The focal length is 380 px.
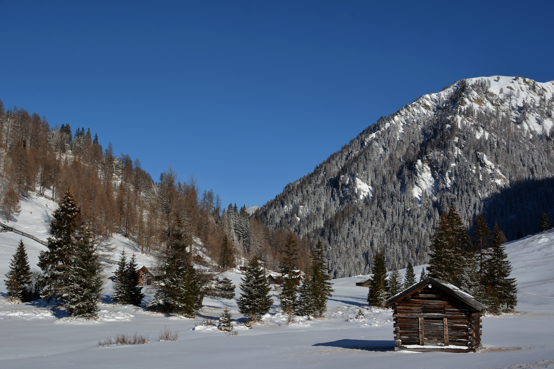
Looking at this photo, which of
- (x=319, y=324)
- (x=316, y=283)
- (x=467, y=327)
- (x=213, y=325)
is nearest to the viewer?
(x=467, y=327)

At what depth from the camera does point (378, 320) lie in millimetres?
37504

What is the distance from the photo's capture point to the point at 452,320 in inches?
746

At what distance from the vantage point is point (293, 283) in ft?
155

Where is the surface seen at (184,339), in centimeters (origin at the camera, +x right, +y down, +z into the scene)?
(-609, 1023, 2490)

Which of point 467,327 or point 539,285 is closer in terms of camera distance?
point 467,327

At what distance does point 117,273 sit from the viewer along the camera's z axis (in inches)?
1598

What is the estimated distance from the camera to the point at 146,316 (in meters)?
35.3

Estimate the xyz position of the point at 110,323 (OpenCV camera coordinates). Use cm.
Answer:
(-1358, 1133, 3083)

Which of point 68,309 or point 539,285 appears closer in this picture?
point 68,309

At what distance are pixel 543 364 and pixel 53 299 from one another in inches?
1669

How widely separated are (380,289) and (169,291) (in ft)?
101

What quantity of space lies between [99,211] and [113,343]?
2482 inches

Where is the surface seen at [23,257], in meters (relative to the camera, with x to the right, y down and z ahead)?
(-26.03, 7.54, 38.94)

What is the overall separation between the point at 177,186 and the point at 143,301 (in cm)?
3707

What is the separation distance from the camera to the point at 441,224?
49.5 meters

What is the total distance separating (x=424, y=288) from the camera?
1963 centimetres

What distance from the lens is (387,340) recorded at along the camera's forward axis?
23.8m

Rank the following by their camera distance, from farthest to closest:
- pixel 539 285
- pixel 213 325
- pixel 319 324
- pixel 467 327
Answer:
pixel 539 285 → pixel 319 324 → pixel 213 325 → pixel 467 327

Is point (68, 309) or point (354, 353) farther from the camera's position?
point (68, 309)

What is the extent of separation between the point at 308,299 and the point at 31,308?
87.5ft

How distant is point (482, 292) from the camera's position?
43649 mm

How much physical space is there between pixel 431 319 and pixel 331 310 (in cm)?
2999
